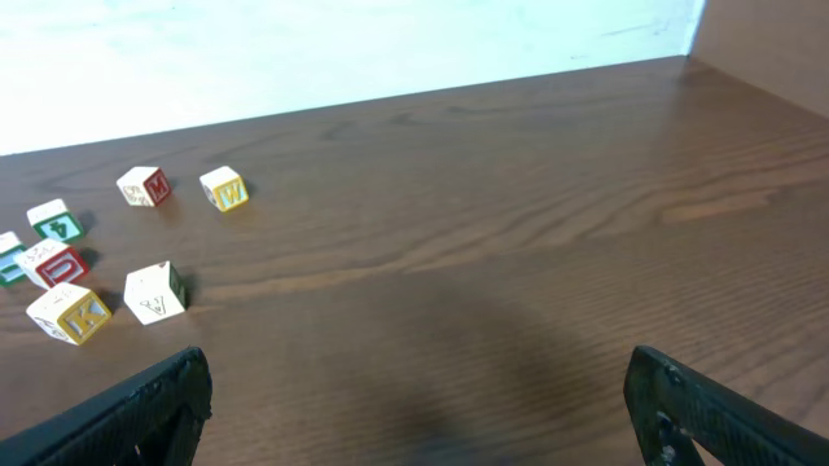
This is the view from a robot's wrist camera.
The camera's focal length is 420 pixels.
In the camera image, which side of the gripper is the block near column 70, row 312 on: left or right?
Left.
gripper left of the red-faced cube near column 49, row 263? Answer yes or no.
No.
